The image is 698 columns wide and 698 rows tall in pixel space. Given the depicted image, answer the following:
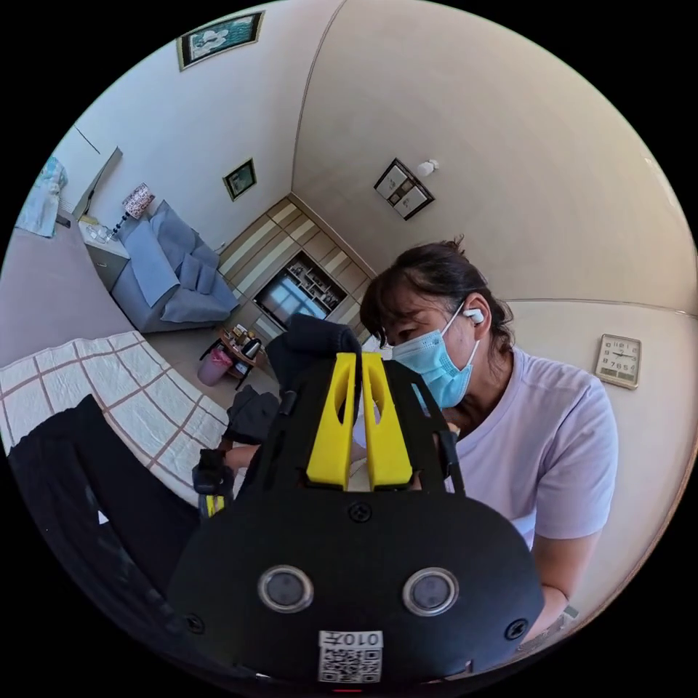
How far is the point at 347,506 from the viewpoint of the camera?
4.8 cm

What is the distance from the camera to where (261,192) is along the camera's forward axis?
2.14m

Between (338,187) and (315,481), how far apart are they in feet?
10.20

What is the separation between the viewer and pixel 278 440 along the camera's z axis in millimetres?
72

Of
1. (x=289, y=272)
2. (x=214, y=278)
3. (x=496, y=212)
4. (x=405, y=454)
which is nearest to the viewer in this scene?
(x=405, y=454)

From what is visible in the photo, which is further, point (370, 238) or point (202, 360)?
point (370, 238)

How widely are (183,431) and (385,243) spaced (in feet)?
10.15

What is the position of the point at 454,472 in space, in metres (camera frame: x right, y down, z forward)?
(0.036, 0.041, 0.061)

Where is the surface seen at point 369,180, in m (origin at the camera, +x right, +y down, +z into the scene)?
(0.193, -2.015, 1.810)

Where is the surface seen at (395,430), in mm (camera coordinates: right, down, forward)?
(17, 29, 75)

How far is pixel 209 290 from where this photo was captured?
2.15 m

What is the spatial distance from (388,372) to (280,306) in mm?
3359

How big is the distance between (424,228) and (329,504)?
2610mm

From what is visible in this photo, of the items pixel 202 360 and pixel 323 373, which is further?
pixel 202 360

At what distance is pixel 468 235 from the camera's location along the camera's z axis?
1679mm

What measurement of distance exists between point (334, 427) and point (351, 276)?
11.926ft

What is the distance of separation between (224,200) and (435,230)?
2.49 meters

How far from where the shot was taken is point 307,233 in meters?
3.02

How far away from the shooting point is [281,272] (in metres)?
3.03

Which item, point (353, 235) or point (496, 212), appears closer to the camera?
point (496, 212)

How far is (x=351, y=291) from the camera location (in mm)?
3464

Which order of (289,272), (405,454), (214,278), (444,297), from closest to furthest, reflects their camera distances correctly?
(405,454) < (444,297) < (214,278) < (289,272)

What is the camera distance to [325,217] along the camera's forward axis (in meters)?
2.92
